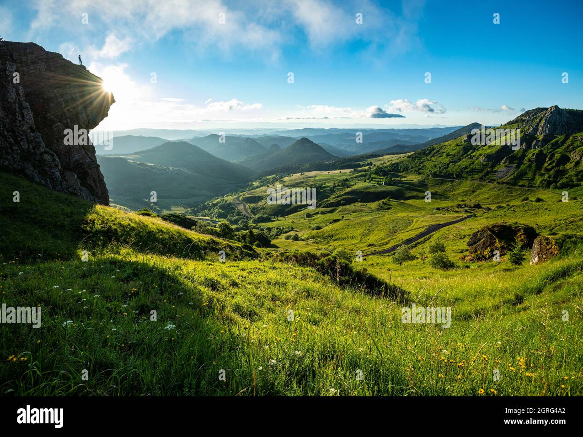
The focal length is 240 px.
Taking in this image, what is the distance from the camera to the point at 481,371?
11.9 ft

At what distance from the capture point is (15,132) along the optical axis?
33.0 metres

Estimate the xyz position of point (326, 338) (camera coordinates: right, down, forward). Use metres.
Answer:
(0.66, 2.27, 4.65)

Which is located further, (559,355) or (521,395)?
(559,355)

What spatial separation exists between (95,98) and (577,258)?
73.8m

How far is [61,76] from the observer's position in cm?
4548

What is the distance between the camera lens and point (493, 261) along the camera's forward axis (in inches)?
1497

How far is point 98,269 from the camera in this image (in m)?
8.93

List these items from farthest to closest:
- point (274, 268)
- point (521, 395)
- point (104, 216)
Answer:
1. point (104, 216)
2. point (274, 268)
3. point (521, 395)

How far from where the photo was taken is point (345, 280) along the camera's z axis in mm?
16460

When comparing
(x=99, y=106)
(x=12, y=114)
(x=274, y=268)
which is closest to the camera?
(x=274, y=268)

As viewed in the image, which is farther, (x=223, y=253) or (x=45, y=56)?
(x=45, y=56)

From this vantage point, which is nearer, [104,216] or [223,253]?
[223,253]

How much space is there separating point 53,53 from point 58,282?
64.2 meters

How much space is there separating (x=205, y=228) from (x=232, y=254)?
30914 millimetres

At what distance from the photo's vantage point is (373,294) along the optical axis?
44.9ft

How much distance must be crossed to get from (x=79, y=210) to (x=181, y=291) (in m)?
25.3

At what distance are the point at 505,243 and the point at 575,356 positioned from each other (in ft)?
154

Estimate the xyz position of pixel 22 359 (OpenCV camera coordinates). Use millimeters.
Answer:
(-3353, 1752, 3045)

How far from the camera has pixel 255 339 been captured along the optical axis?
4.63 m

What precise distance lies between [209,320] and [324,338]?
2.60 meters
